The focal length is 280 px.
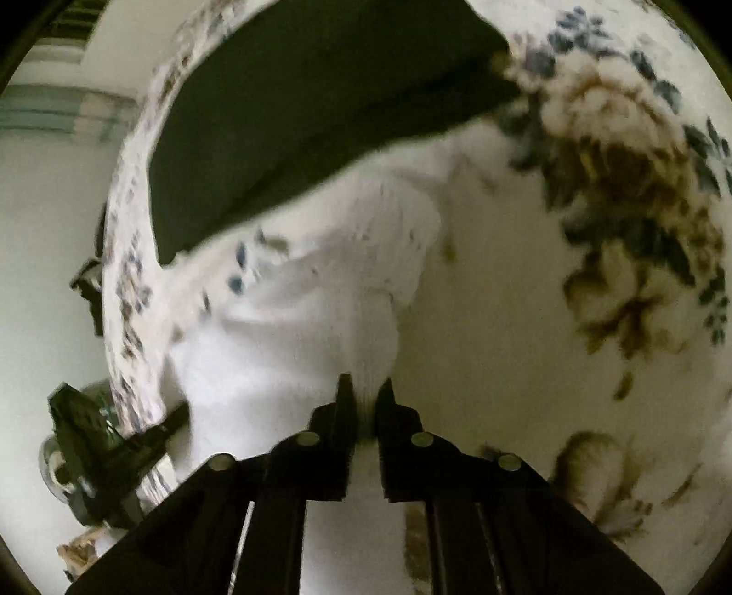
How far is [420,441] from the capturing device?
0.07 m

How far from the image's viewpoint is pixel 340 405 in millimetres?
90

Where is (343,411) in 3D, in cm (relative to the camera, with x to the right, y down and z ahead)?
(-0.7, 3.7, 8.7)

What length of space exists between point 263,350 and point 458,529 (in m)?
0.12

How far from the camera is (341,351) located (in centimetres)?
11.5

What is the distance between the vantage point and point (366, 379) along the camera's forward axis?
10.5cm

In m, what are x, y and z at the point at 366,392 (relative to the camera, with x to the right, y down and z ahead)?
(0.000, 0.035, 0.102)

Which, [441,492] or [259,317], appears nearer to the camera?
[441,492]

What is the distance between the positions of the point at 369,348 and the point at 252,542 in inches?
3.26

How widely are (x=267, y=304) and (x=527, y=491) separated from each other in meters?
0.14

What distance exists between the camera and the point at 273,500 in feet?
0.17

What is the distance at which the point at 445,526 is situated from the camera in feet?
0.15

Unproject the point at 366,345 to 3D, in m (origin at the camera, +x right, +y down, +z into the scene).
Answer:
(0.000, 0.019, 0.112)

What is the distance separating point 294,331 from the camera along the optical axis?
129mm

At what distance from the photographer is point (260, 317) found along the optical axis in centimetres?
14.2

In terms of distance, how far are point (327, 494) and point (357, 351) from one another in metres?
0.06

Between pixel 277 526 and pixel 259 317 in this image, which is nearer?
pixel 277 526

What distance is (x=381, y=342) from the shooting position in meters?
0.11

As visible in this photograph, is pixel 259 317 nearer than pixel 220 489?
No

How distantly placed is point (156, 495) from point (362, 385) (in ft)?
1.54

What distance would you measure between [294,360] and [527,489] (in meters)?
0.11
